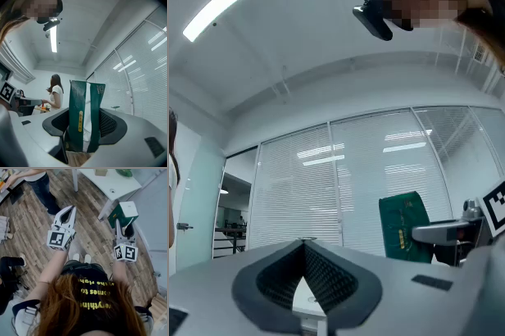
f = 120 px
Tell me the distance between the point at (350, 137) and the packet at (405, 224). [m] Digits only. 1.36
Ranking the point at (398, 168) and the packet at (405, 224) by distance from the camera, which comes out farther? point at (398, 168)
Estimate the camera's range to the point at (397, 93). [m] Digits only. 1.73
Need depth of the point at (288, 134) from the camera. [m] Digits only. 1.69
Estimate how far from the lens the point at (300, 207) is. [m] Digits only. 1.23
depth check: the point at (251, 100) vs the point at (350, 137), which is farther point at (251, 100)
Guess how far the point at (336, 85) is from the lens. [m] Digits only. 1.99
how far apart the point at (336, 85) and the point at (397, 93)
[m] Digits only. 0.97
